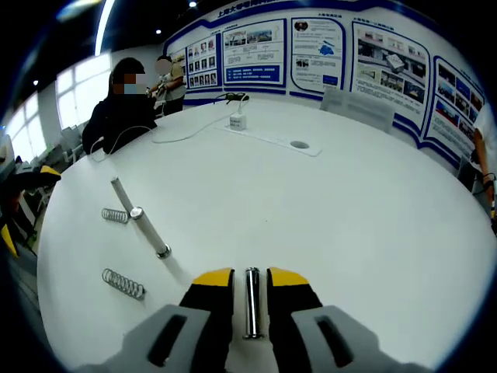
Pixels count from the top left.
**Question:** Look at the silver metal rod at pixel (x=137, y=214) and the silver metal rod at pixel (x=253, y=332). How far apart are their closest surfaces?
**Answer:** 7.5 cm

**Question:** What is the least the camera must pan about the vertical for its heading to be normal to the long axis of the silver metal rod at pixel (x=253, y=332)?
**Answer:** 89 deg

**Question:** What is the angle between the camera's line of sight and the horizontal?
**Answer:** 37 deg

